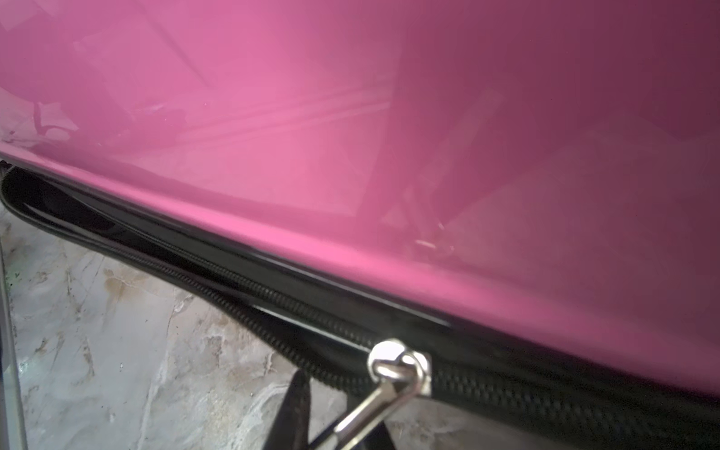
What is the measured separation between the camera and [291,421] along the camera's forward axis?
7.2 cm

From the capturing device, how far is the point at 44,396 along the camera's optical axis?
21.9cm

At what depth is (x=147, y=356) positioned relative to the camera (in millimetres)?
217

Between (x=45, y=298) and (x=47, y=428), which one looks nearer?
(x=47, y=428)

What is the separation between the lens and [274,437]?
0.07 meters

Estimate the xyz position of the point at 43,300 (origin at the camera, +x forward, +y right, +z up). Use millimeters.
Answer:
(267, -310, -69)

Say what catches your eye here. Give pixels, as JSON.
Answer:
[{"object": "silver slider", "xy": [400, 366]}]

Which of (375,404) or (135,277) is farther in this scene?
(135,277)

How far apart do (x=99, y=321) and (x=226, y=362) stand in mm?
138

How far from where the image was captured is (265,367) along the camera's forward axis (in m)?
0.20

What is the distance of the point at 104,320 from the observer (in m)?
0.24

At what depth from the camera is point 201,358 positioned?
207mm

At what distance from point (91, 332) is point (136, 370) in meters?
0.07

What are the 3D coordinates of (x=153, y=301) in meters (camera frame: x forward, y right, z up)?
(0.238, -0.172, -0.060)

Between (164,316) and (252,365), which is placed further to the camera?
(164,316)

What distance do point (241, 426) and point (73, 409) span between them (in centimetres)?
14.4

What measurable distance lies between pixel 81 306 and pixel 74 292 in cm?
2.3

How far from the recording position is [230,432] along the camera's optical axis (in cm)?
18.2
